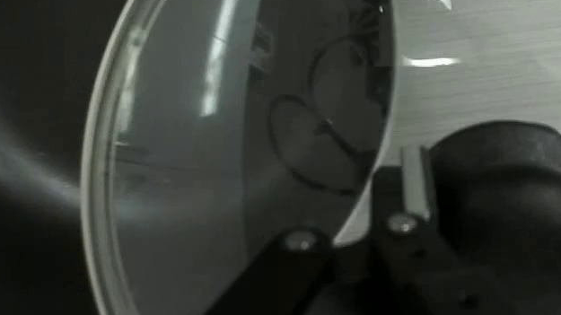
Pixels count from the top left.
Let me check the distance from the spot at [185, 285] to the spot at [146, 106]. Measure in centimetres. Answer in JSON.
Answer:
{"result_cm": 5.9}
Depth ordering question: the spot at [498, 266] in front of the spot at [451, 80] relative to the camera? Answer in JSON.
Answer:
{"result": true}
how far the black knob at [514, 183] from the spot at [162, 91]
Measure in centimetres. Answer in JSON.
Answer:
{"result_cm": 11.6}
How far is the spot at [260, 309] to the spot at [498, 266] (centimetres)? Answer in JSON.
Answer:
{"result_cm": 6.6}
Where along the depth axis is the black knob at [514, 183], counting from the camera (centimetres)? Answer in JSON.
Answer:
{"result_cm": 14.6}
